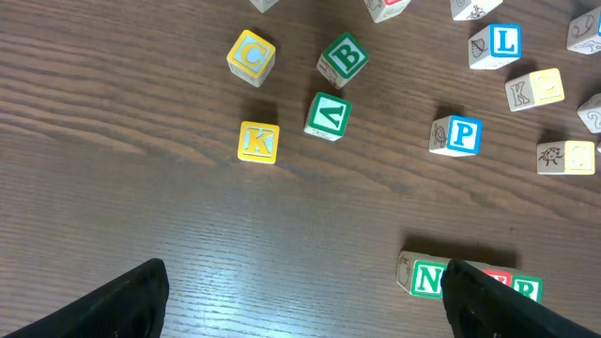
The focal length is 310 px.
The remaining forward travel before the fingers are even with the block at (251, 56) is 18.6cm.
The TCP, moving up or down in the tool frame to center on the block at (251, 56), needs to go 4.6cm up.
In gripper coordinates, the offset from the fingertips to the wooden cube at (532, 90) is 20.6cm to the right, 1.7cm up and 20.3cm forward.
For the fingertips to be even with the yellow-topped cube at (259, 134), the arm must advance 15.8cm.
